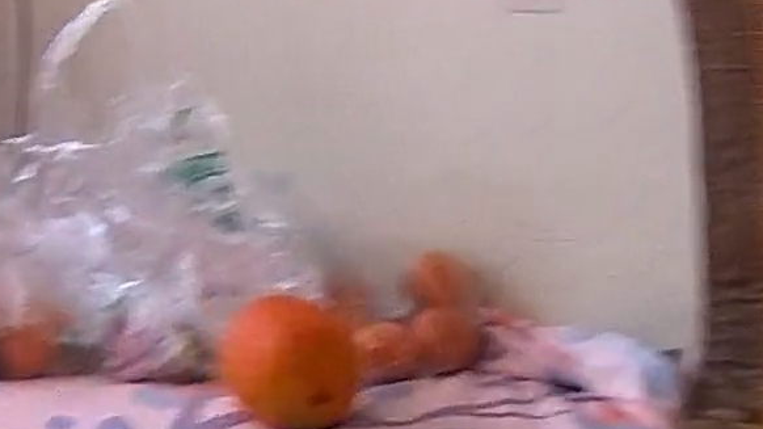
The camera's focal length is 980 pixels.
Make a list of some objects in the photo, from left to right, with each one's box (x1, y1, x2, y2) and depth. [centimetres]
1. orange fruit: [326, 281, 374, 331], 55.4 cm
2. orange fruit: [354, 321, 420, 384], 52.7 cm
3. orange fruit: [404, 251, 481, 311], 56.3 cm
4. orange fruit: [408, 308, 484, 374], 55.1 cm

